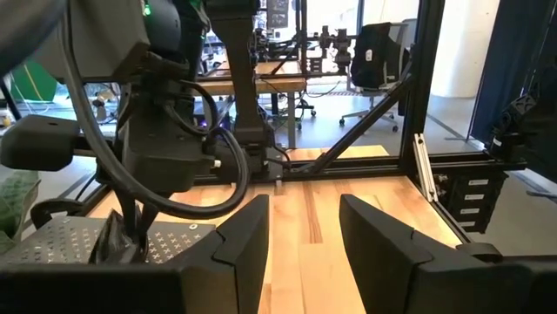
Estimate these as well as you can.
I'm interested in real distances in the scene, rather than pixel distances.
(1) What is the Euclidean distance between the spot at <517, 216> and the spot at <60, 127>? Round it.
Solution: 234 cm
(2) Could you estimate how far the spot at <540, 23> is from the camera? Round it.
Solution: 205 cm
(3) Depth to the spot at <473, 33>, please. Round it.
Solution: 342 cm
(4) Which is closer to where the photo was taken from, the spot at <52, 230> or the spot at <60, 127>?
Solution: The spot at <60, 127>
